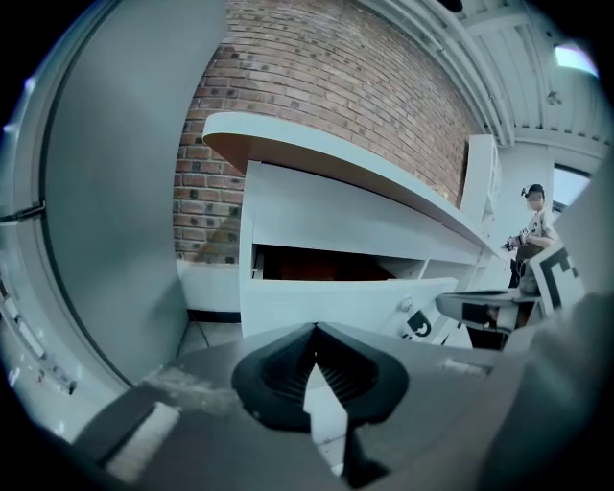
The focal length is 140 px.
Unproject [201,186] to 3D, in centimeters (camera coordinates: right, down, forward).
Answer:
(-46.3, -27.0, 50.0)

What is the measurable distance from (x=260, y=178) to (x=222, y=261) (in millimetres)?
659

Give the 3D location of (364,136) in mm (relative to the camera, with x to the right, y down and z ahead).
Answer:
(275, -591, 616)

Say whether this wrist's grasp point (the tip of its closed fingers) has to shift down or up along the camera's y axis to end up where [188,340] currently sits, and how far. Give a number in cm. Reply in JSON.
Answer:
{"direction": "down", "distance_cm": 38.9}

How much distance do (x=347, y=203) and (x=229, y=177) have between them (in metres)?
0.594

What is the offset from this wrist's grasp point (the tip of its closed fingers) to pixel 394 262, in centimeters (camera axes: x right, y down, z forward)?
(18.3, -2.5, 19.5)

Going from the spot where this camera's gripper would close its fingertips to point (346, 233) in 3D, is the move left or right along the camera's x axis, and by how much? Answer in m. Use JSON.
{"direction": "right", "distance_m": 0.033}

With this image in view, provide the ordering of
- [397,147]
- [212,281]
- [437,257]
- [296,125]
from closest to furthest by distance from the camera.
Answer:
[296,125] → [437,257] → [212,281] → [397,147]

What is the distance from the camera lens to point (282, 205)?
0.434ft

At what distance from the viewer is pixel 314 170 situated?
0.405 ft

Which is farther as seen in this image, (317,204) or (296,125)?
(317,204)

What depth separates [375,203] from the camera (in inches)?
6.27

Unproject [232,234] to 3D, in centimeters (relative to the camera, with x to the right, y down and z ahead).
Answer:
(-35.8, -7.1, 61.2)

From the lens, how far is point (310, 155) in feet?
0.281

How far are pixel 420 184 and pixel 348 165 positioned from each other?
0.067 m

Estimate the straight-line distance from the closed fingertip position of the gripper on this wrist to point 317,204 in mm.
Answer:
104

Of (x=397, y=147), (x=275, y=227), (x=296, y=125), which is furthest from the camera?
(x=397, y=147)

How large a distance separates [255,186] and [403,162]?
1.005 meters

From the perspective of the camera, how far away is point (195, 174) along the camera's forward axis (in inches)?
18.57

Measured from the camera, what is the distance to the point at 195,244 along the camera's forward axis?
0.570 m

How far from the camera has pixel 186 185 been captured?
0.475 metres

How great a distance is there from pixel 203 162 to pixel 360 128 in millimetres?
755

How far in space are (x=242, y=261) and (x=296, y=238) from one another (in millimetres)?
62

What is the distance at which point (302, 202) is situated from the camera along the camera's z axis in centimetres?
13.7

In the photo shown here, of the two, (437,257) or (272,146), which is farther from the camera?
(437,257)

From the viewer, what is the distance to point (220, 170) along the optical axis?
19.75 inches

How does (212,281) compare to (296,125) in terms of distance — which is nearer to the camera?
(296,125)
